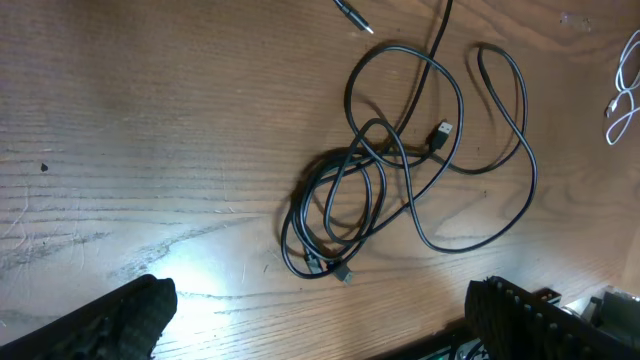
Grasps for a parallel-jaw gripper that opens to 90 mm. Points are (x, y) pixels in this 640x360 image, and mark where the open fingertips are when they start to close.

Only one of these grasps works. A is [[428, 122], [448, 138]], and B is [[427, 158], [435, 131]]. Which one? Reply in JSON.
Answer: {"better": "A", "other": "too_narrow"}

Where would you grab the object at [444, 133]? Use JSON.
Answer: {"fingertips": [[422, 134], [441, 150]]}

